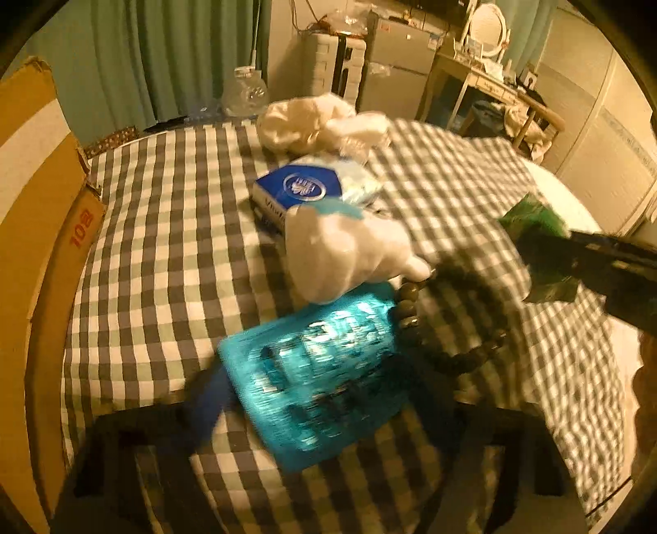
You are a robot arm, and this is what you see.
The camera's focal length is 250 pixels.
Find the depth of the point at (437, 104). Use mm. 1363 mm
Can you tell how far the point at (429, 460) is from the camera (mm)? 92 mm
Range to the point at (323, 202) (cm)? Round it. 10 cm
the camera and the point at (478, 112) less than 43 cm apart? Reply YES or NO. NO
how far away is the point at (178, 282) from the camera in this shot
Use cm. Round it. 12 cm
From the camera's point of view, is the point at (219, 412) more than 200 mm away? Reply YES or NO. NO
